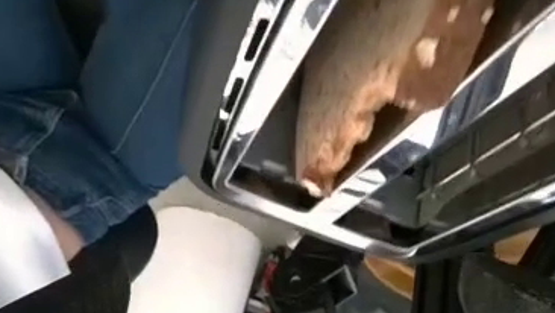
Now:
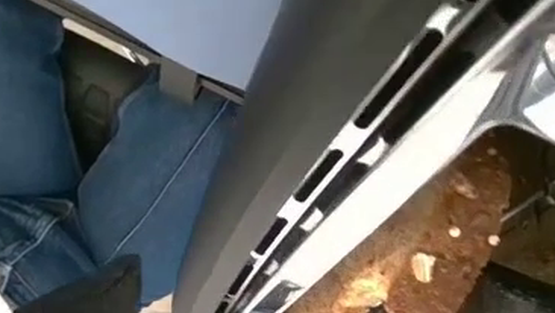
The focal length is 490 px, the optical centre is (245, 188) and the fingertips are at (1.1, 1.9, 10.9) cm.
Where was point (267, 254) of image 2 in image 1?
[254, 60]
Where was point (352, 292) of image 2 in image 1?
[361, 98]
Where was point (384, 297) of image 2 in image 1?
[392, 91]
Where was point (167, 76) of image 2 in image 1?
out of view
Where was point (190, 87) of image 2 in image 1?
out of view
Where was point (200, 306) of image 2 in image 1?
[198, 127]
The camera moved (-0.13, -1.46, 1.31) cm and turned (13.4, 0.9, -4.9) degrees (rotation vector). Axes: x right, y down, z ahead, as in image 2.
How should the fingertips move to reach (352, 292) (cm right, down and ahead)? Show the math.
Same point in image 1: (361, 98)
Lens distortion: small
Corrected for the turn = (361, 98) rotated by (-13.4, -0.9, 4.9) degrees = (354, 223)
Shift in y = 223 - 292 = -69 px
Pixels from centre = 223 - 188 = 35 px
Depth = (focal length * move down - pixels from centre * move ahead) / shift = (490 * (-1.46) - 35 * 1.31) / (-69) = (-715.4 - 45.85) / (-69) = -761.25 / (-69) = 11.0 cm
Right of the camera = (x - centre x) * depth / focal length = (352 - 245) * 11.0 / 490 = 2.4 cm
Down from the camera = (y - centre y) * depth / focal length = (292 - 188) * 11.0 / 490 = 2.3 cm
Offset = (right, down, depth) - fingertips = (2.4, 2.3, 11.0) - (1.1, 1.9, 10.9) = (1.3, 0.4, 0.1) cm
Between the fingers? yes
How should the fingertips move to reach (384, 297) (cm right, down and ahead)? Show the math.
Same point in image 1: (392, 91)
Lens distortion: small
Corrected for the turn = (392, 91) rotated by (-13.4, -0.9, 4.9) degrees = (384, 219)
Shift in y = 219 - 297 = -78 px
Pixels from centre = 219 - 188 = 31 px
Depth = (focal length * move down - pixels from centre * move ahead) / shift = (490 * (-1.46) - 31 * 1.31) / (-78) = (-715.4 - 40.61) / (-78) = -756.01 / (-78) = 9.7 cm
Right of the camera = (x - centre x) * depth / focal length = (384 - 245) * 9.7 / 490 = 2.8 cm
Down from the camera = (y - centre y) * depth / focal length = (297 - 188) * 9.7 / 490 = 2.2 cm
Offset = (right, down, depth) - fingertips = (2.8, 2.2, 9.7) - (1.1, 1.9, 10.9) = (1.7, 0.3, -1.2) cm
Between the fingers? yes
